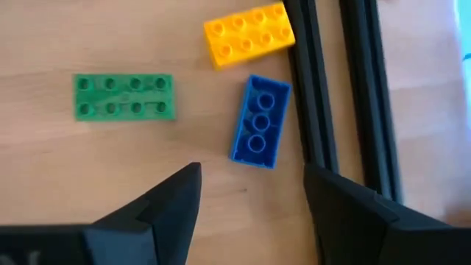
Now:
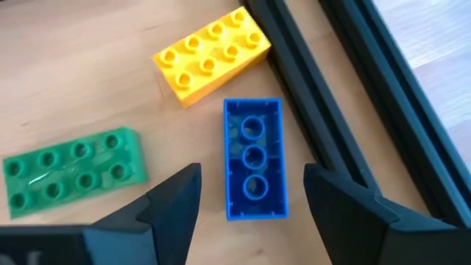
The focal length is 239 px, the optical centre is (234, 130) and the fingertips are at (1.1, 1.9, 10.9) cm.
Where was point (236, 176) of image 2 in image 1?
[245, 132]
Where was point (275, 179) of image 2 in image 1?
[271, 141]
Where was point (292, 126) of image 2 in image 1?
[292, 106]
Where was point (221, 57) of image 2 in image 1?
[257, 40]
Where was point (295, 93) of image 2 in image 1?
[302, 83]
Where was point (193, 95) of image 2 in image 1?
[228, 64]
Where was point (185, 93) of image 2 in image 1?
[222, 60]
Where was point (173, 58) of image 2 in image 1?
[220, 30]
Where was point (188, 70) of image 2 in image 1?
[230, 43]
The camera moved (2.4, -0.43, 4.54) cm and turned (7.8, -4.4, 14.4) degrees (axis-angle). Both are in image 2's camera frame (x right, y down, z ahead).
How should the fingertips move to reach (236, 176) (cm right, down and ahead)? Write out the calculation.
In image 1: (245, 132)
Lens distortion: small
Corrected for the turn = (245, 132) rotated by (-7.8, 4.4, -14.4) degrees = (268, 159)
Shift in x = 268 - 236 = 32 px
Pixels from centre = 268 - 234 = 34 px
Depth = (focal length · move right - pixels from centre · move ahead) / shift = (239 · 2.4 - 34 · 4.54) / 32 = (573.6 - 154.36) / 32 = 419.24 / 32 = 13.1 cm
Right of the camera = (x - centre x) · depth / focal length = (236 - 234) · 13.1 / 239 = 0.1 cm
Down from the camera = (y - centre y) · depth / focal length = (176 - 130) · 13.1 / 239 = 2.5 cm
From the fingertips = (right, down, depth) - fingertips = (0.1, 2.5, 13.1) - (1.1, 1.9, 10.9) = (-1.0, 0.6, 2.2) cm
Between the fingers? no
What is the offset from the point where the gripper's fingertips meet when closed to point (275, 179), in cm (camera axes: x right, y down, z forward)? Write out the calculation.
In image 1: (271, 141)
Lens distortion: small
Corrected for the turn = (271, 141) rotated by (-7.8, 4.4, -14.4) degrees = (296, 162)
Shift in x = 296 - 275 = 21 px
Pixels from centre = 296 - 234 = 62 px
Depth = (focal length · move right - pixels from centre · move ahead) / shift = (239 · 2.4 - 62 · 4.54) / 21 = (573.6 - 281.48) / 21 = 292.12 / 21 = 13.9 cm
Right of the camera = (x - centre x) · depth / focal length = (275 - 234) · 13.9 / 239 = 2.4 cm
Down from the camera = (y - centre y) · depth / focal length = (179 - 130) · 13.9 / 239 = 2.8 cm
From the fingertips = (right, down, depth) - fingertips = (2.4, 2.8, 13.9) - (1.1, 1.9, 10.9) = (1.3, 0.9, 3.0) cm
Between the fingers? no
